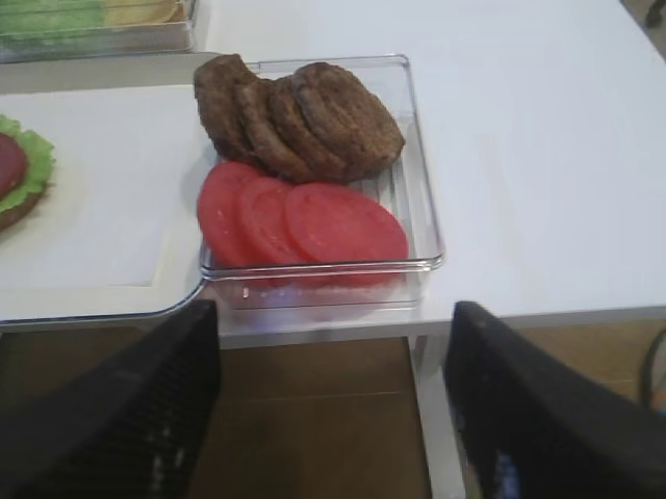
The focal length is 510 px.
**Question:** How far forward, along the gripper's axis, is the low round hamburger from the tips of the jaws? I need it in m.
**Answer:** 0.248 m

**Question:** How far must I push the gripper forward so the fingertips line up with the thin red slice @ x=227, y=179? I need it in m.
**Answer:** 0.184 m

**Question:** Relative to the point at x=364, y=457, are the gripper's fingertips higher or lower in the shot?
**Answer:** higher

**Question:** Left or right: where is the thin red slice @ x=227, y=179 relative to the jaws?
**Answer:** left

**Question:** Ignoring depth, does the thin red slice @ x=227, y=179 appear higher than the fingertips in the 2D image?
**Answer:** yes

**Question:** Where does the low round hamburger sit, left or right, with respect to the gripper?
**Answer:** left

